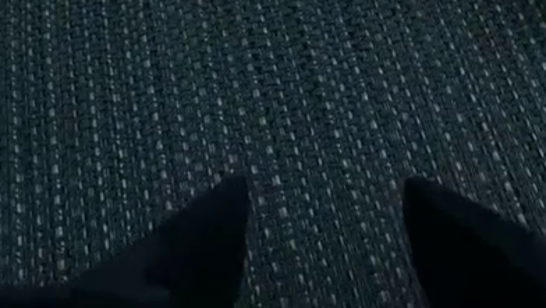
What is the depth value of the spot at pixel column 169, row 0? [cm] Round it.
16 centimeters.
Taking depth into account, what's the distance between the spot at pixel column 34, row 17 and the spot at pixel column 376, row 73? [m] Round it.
0.12 meters.
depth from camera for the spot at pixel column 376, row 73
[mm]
148 millimeters.
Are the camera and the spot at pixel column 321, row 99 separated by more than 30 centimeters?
No.
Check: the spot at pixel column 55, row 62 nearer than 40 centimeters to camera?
Yes.
